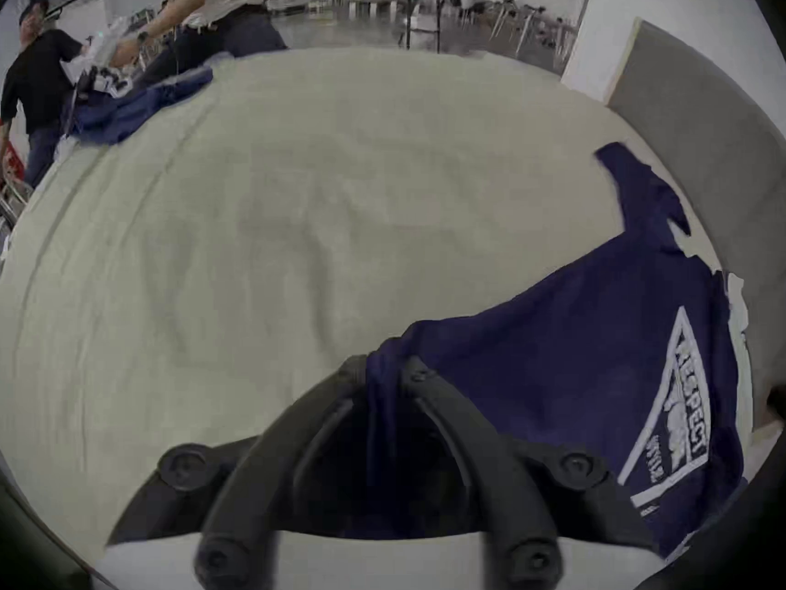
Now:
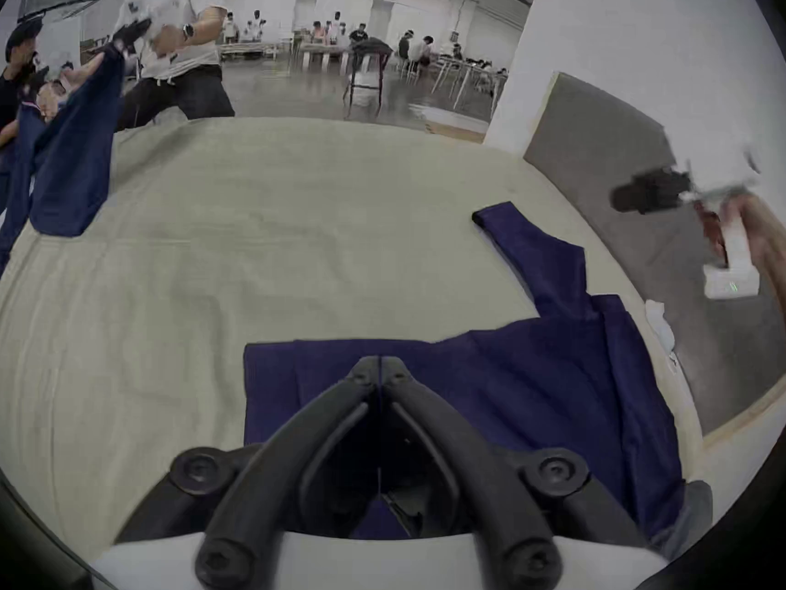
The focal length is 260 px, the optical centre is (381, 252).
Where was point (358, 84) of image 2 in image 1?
[414, 27]
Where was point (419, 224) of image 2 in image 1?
[535, 154]
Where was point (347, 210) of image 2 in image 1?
[457, 133]
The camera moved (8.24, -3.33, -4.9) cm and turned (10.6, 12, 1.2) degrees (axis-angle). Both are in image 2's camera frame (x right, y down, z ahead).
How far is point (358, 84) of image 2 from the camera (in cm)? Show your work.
In image 1: (414, 27)
Lens distortion: too large to triangulate
Depth ~ 237.9 cm
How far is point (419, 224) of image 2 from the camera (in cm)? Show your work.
In image 1: (535, 154)
Lens distortion: too large to triangulate
Depth ~ 42.0 cm
